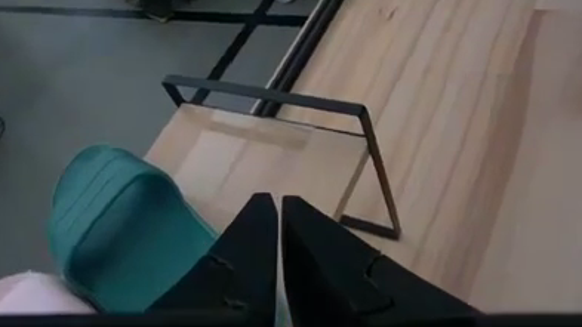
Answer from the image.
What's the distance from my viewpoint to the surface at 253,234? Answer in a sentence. In camera coordinates, the surface at 253,234 has a depth of 8.3 centimeters.
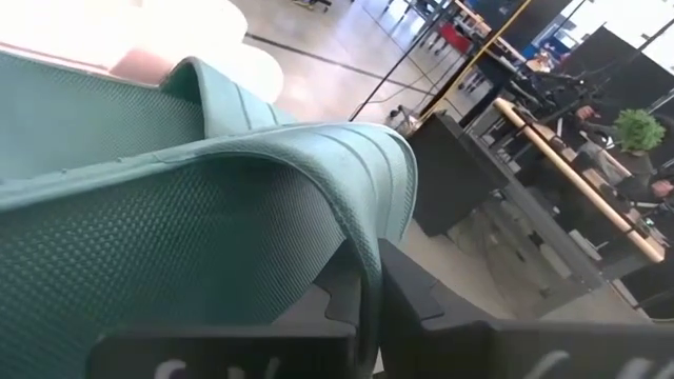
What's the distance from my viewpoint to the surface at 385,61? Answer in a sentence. In camera coordinates, the surface at 385,61 has a depth of 398.4 centimeters.
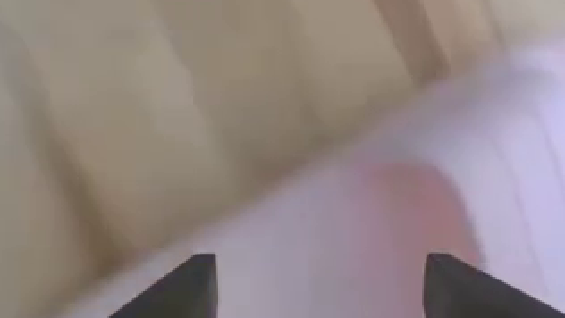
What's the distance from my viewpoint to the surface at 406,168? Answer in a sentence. In camera coordinates, the surface at 406,168 has a depth of 21.6 centimeters.
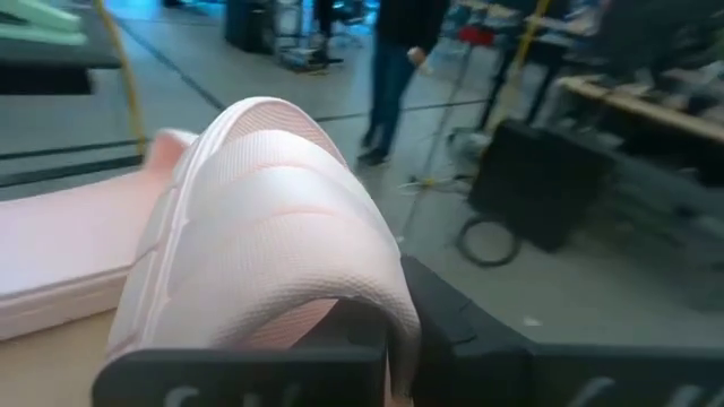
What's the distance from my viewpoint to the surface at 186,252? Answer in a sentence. In camera coordinates, the surface at 186,252 has a depth of 8.8 centimeters.
